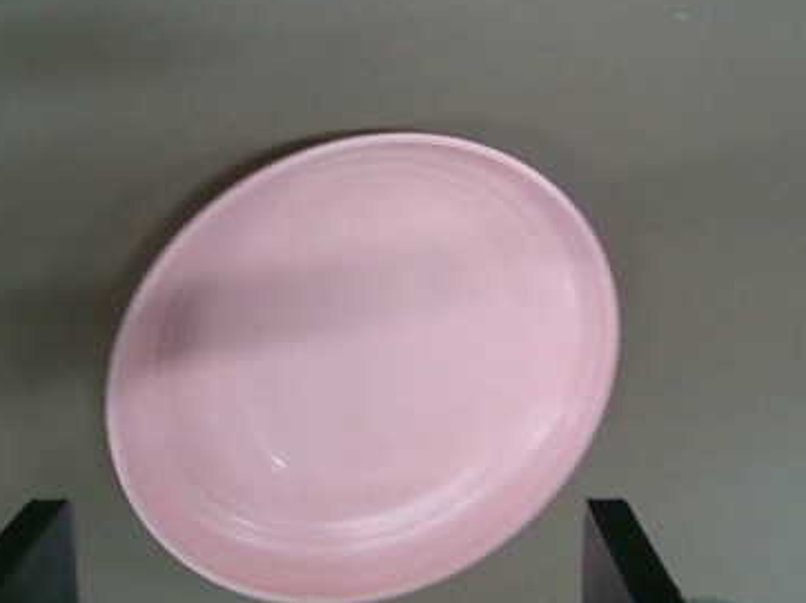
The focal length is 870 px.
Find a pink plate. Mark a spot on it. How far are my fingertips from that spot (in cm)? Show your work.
Where the fingertips would meet: pixel (331, 517), depth ~ 16.4 cm
Pink plate: pixel (366, 354), depth ~ 34.1 cm
Ahead = object depth - fingertip depth = 34.1 - 16.4 = 17.7 cm
Right of the fingertips ~ 0.3 cm
Down from the fingertips ~ 0.2 cm
Total distance = sqrt(ahead**2 + right**2 + down**2) = sqrt(17.7**2 + 0.3**2 + 0.2**2) = 17.7 cm
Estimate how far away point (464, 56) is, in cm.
32.0
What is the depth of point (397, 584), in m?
0.358
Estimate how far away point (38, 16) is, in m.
0.271
